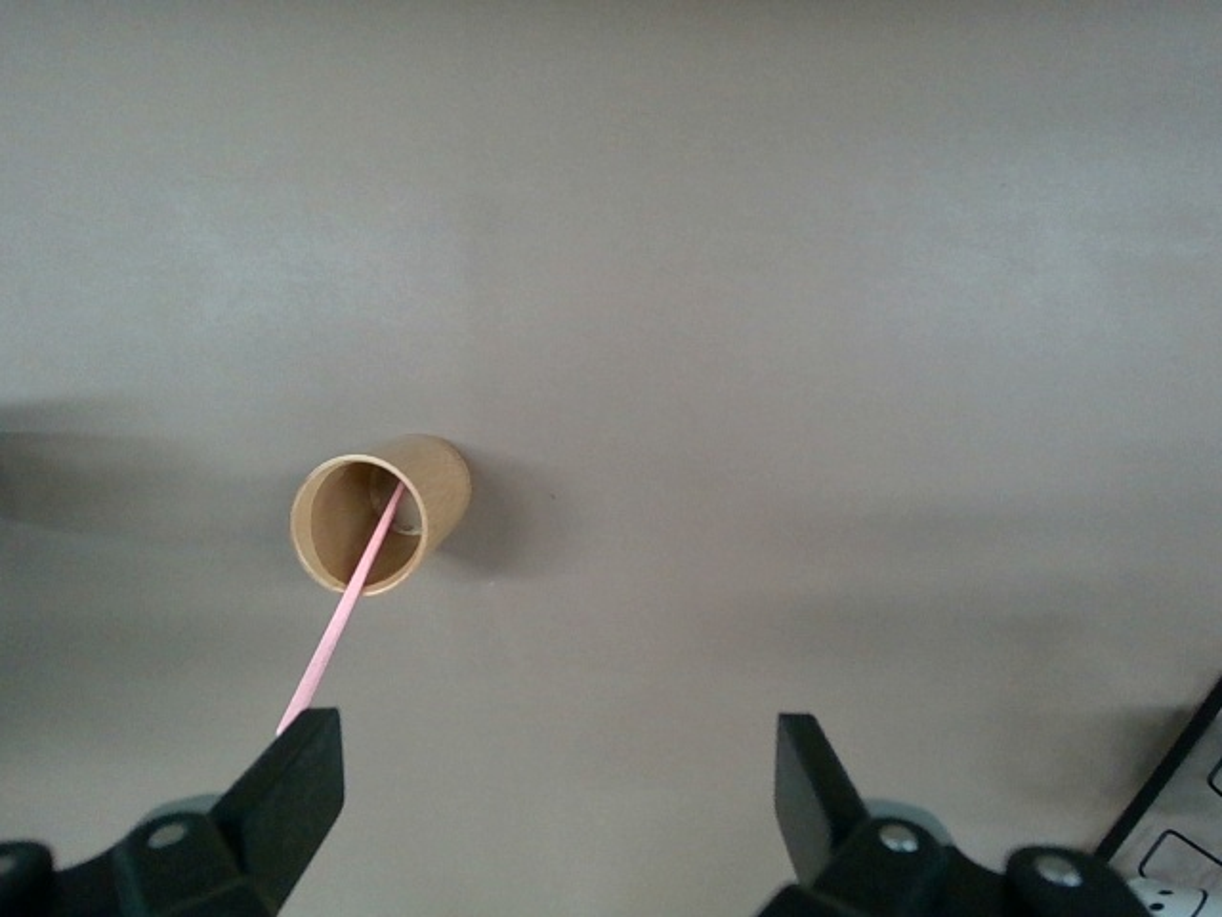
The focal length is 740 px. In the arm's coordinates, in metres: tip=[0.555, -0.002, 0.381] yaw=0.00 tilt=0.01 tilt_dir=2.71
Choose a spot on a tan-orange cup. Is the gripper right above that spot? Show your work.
Tan-orange cup: pixel (346, 491)
Going straight down, the gripper lands at: (602, 486)
Gap right in the image ≈ -0.162 m
Gap up in the image ≈ 0.008 m
Image right, in the arm's axes = (cos(yaw), sin(yaw)) = (cos(0.00), sin(0.00)) = (1.000, 0.000)
Image up, in the arm's axes = (-sin(yaw), cos(yaw)) = (0.000, 1.000)
Move = gap right × image right + gap up × image up = -0.162 × (1.000, 0.000) + 0.008 × (0.000, 1.000) = (-0.162, 0.008) m
Goal = tip + move = (0.555, -0.002) + (-0.162, 0.008) = (0.393, 0.006) m
Length of the move = √((-0.162)² + 0.008²) = 0.162 m
Lined up (within 0.02 m)? 0.162 ≥ 0.02, so no
